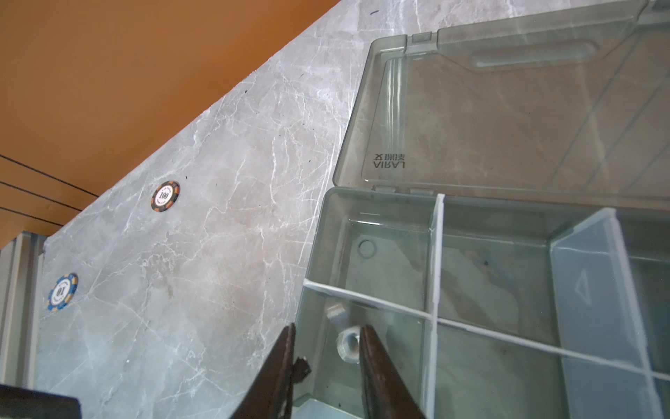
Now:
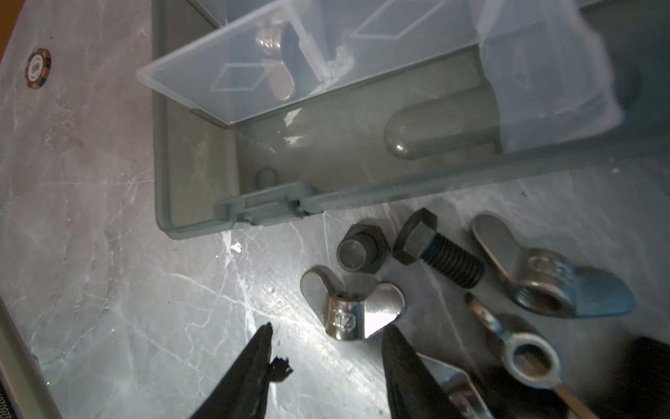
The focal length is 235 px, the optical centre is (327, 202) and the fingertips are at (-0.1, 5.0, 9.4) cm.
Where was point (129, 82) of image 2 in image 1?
[233, 269]
